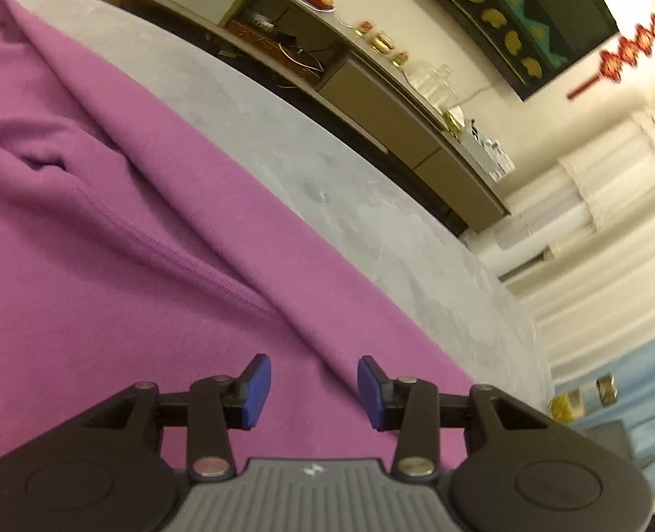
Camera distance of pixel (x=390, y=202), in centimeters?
From the viewpoint of this photo, pixel (x=390, y=202) is 44.3 cm away.
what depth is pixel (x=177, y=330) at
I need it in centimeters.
The camera is separated from pixel (x=177, y=330) by 15.6 cm.
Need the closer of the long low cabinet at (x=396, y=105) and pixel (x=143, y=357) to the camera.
In the comparison between the long low cabinet at (x=396, y=105) and pixel (x=143, y=357), the closer to the camera is pixel (x=143, y=357).
